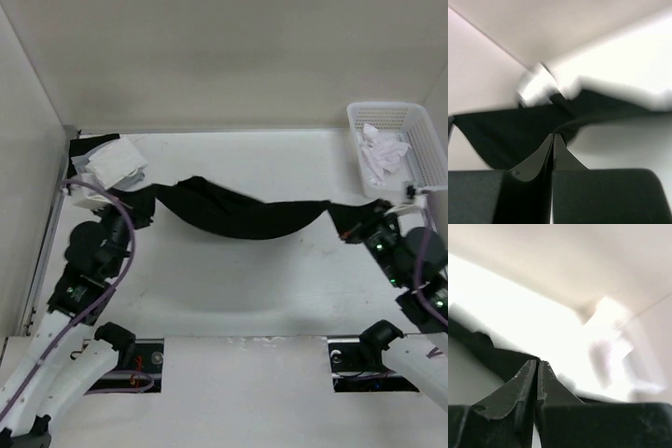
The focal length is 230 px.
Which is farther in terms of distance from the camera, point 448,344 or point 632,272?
point 632,272

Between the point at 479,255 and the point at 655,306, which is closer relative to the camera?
the point at 479,255

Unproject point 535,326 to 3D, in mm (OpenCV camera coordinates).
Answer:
(-84, -32, 792)

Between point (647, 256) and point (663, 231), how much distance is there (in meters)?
0.085

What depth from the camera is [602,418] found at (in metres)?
0.033

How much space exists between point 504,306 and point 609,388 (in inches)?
17.24

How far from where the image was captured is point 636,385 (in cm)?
90.8

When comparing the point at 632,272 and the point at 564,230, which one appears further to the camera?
the point at 632,272

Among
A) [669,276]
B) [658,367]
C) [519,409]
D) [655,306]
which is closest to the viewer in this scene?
[519,409]

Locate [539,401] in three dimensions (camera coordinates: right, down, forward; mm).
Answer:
(-7, 23, 81)

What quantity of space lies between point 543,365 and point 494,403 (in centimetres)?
5.4

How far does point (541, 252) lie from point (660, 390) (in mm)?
653

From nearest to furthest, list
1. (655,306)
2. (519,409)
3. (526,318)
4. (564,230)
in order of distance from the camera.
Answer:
(519,409), (564,230), (526,318), (655,306)

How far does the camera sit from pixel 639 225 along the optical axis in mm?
641

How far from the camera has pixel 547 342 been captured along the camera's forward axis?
2.576 feet

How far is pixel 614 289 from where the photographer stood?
32.96 inches

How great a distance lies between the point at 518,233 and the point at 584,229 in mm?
174

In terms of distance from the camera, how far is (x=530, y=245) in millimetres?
621

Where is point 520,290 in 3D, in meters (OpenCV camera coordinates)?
(-0.130, -0.150, 0.749)

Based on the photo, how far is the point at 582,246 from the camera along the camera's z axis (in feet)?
2.168

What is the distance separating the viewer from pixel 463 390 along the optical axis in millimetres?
461

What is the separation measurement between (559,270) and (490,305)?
241 mm

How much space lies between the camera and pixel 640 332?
995 mm
